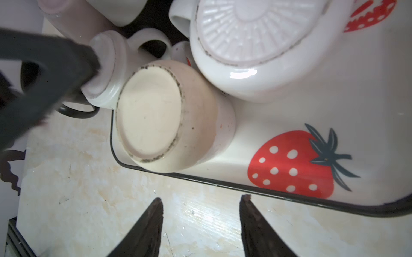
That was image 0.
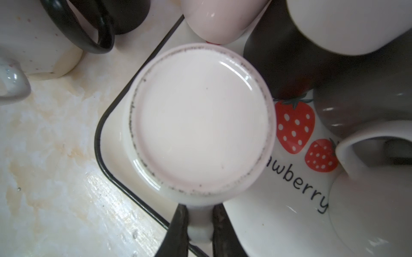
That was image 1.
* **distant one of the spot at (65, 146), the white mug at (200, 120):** spot at (65, 146)
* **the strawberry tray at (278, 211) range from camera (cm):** 14.4
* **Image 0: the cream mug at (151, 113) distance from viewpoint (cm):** 10.5
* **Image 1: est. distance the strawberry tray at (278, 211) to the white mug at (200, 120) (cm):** 13.6
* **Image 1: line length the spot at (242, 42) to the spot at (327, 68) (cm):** 9.2
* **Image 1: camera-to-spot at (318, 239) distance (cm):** 14.1
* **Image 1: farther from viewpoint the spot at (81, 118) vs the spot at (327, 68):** spot at (81, 118)
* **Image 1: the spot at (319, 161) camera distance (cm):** 15.0
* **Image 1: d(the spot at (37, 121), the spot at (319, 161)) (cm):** 30.4
